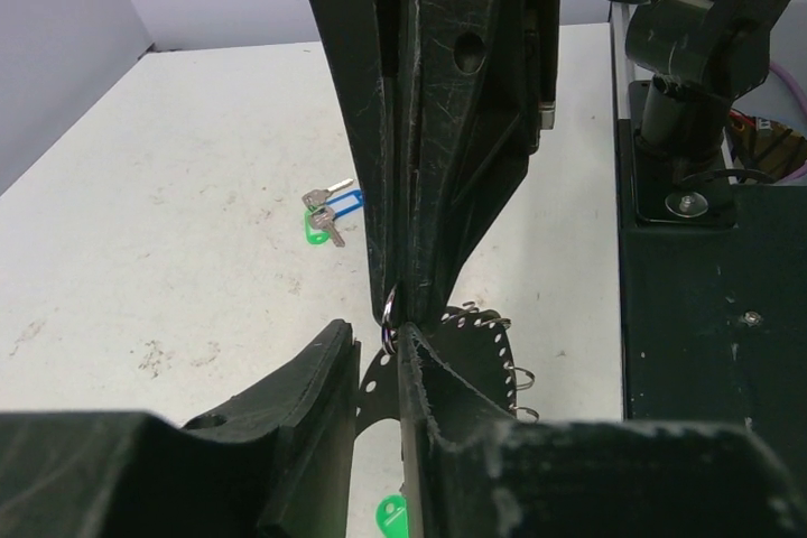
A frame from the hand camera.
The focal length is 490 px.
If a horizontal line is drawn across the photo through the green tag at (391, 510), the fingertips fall above it.
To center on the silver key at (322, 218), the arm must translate left.
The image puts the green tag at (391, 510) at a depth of 0.287 m.
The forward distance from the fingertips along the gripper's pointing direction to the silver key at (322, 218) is 0.246 m.
